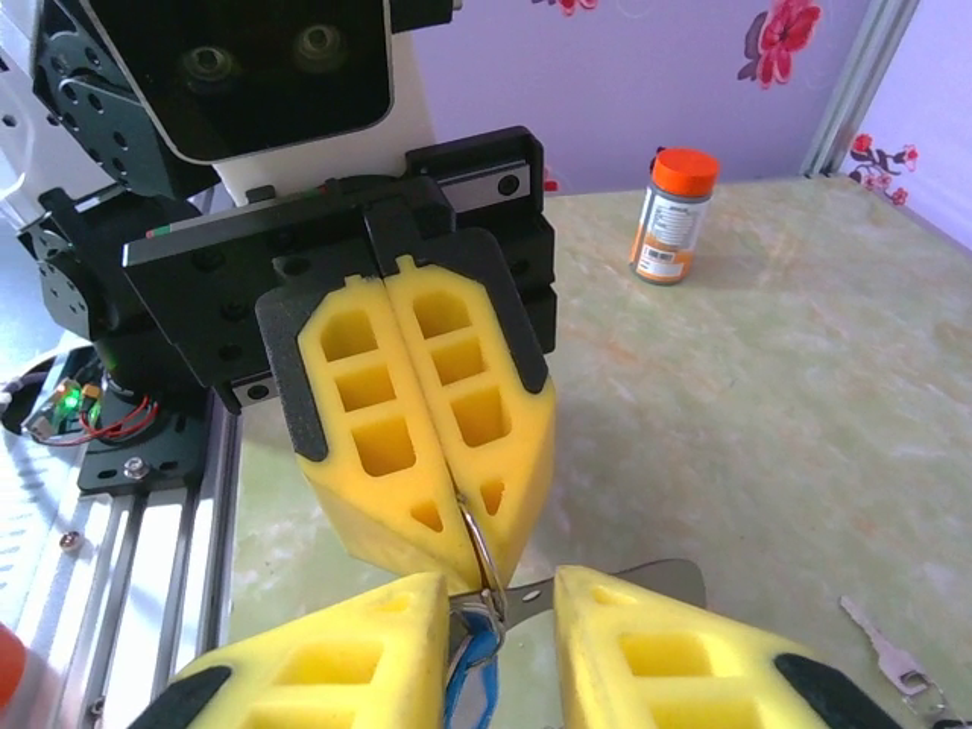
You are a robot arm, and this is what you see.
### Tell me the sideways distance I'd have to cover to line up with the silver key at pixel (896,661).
209mm to the right, roughly.

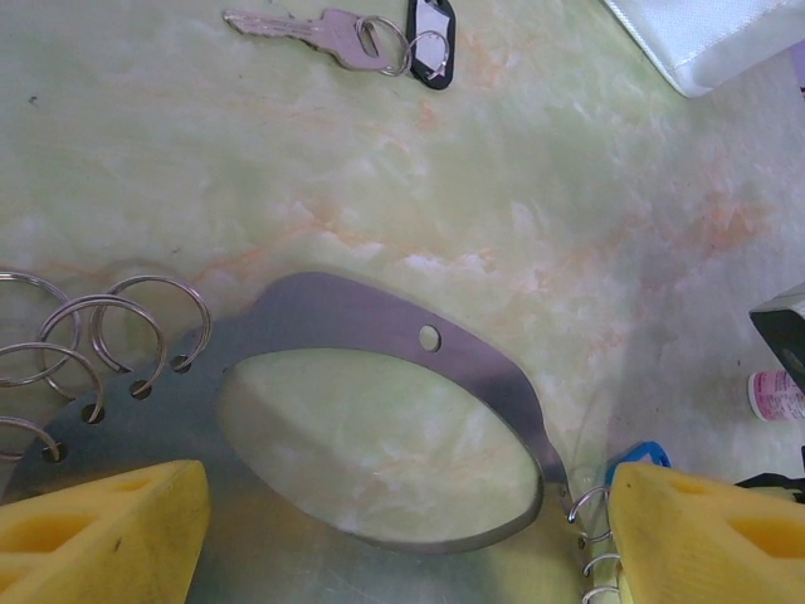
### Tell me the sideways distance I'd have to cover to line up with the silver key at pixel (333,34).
26mm to the left, roughly.

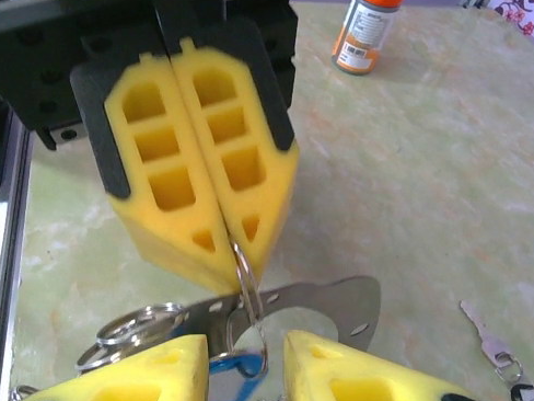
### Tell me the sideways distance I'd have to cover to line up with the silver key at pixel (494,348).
188mm to the right, roughly.

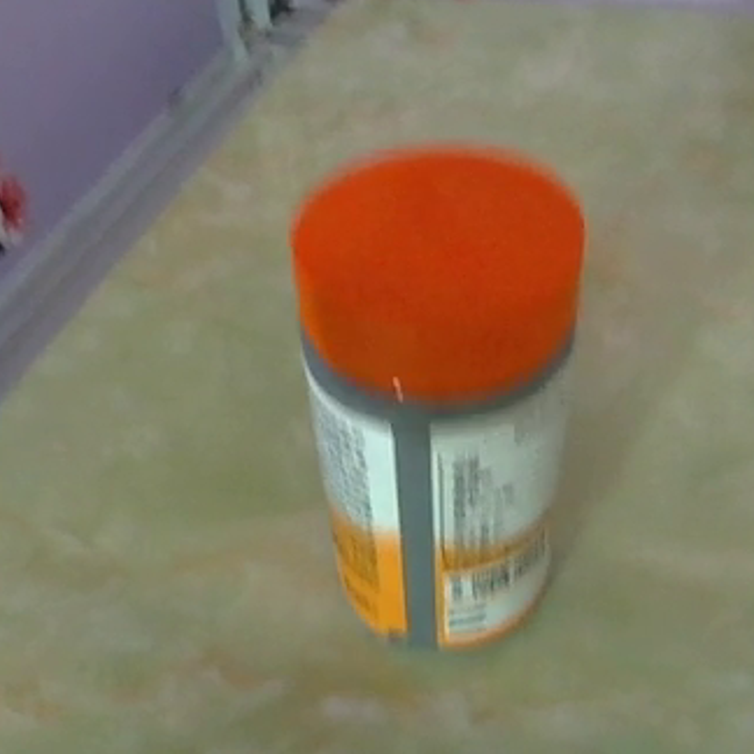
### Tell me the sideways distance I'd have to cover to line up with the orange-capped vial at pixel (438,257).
14mm to the right, roughly.

